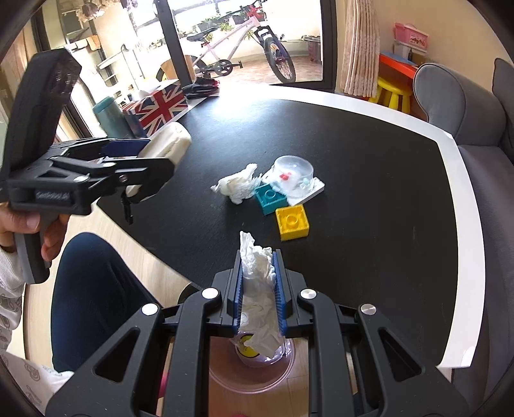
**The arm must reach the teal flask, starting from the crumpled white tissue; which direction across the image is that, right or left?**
Left

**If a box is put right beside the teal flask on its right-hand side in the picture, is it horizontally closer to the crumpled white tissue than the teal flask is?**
Yes

